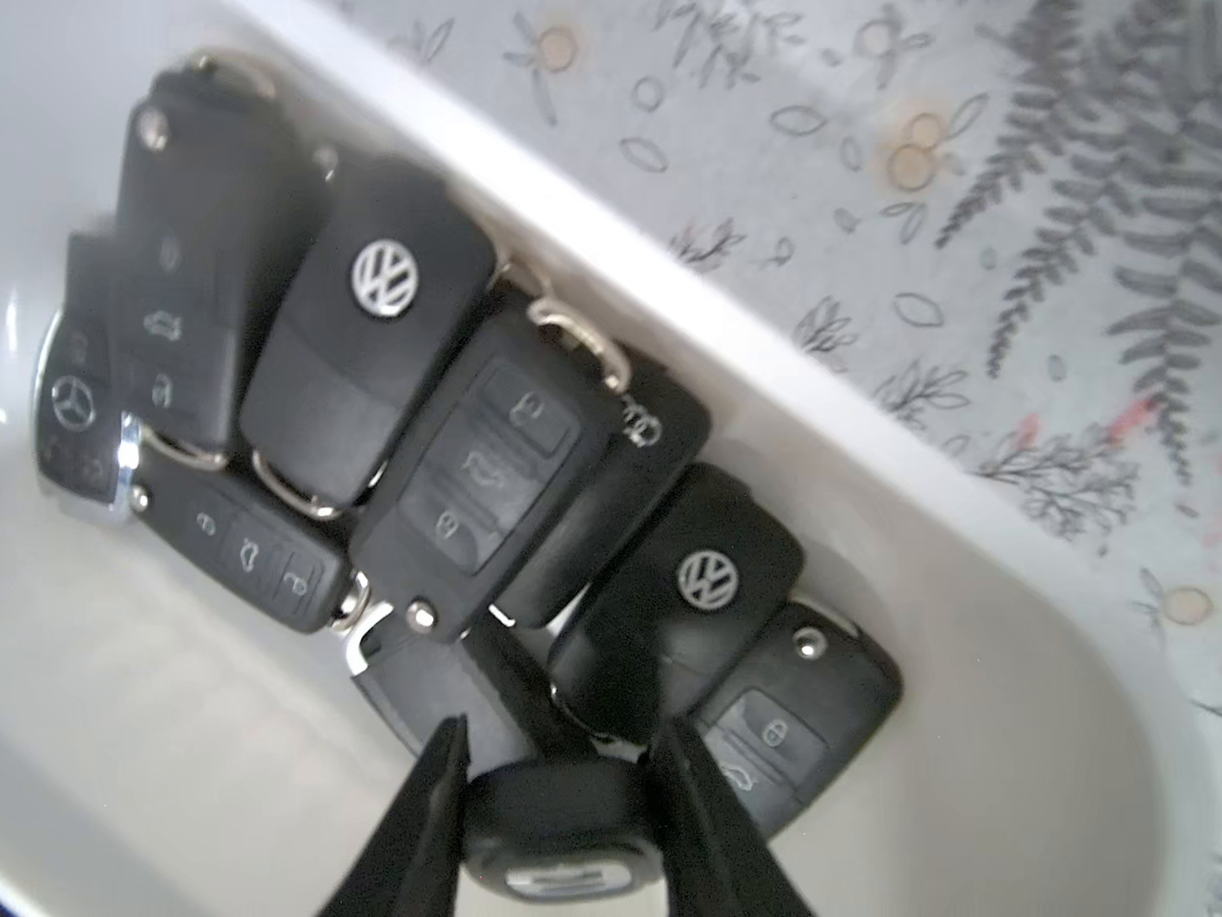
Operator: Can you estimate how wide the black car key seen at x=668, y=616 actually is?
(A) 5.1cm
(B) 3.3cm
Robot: (B)
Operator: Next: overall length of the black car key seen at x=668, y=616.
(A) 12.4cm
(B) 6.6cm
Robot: (B)
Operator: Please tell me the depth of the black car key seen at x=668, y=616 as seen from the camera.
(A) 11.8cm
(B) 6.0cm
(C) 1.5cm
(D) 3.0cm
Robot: (A)
